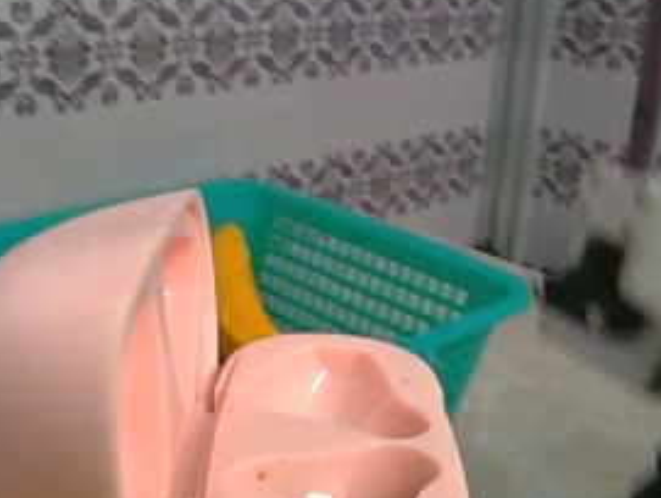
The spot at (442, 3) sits 82.0 cm from the camera.
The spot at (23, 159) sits 57.9 cm from the camera.
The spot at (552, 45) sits 87.9 cm from the camera.
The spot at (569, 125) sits 88.5 cm from the camera.
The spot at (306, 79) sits 73.0 cm from the camera.
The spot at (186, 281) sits 8.9 cm from the camera.
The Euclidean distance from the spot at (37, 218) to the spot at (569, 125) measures 50.9 cm.
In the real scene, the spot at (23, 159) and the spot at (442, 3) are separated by 40.3 cm, point to point.
